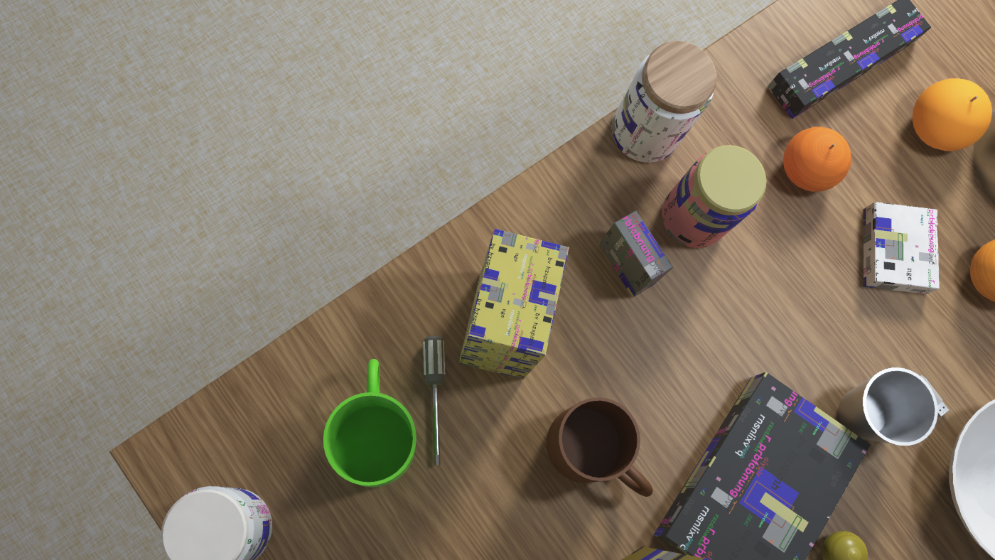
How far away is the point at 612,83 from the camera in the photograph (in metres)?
1.989

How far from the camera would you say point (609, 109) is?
6.476 ft

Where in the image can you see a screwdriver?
[434, 380]

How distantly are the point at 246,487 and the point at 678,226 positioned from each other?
508mm

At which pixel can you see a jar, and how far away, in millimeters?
(217, 525), 753 millimeters

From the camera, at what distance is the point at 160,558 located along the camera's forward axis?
167.8cm

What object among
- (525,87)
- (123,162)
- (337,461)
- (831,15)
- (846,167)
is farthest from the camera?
(525,87)

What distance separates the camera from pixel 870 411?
3.152 ft

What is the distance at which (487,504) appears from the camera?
0.906 metres

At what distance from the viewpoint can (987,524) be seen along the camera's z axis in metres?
0.941

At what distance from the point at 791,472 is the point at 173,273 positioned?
131.4 cm

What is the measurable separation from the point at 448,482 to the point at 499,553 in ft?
0.282

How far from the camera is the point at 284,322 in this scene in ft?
5.908

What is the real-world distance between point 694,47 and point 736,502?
44.4cm

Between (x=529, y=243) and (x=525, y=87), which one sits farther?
(x=525, y=87)

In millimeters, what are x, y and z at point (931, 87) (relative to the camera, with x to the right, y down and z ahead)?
(479, -212, 1008)

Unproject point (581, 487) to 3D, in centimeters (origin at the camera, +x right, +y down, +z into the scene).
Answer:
(8.4, 20.8, 91.9)

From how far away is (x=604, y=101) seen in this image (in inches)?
77.84

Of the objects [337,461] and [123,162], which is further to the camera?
[123,162]
